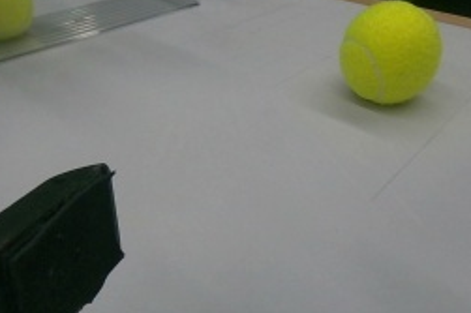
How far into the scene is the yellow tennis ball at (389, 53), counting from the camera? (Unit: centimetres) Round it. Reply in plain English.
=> The z-distance from the camera to the yellow tennis ball at (389, 53) is 24 cm.
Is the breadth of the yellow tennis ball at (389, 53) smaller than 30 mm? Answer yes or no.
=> No
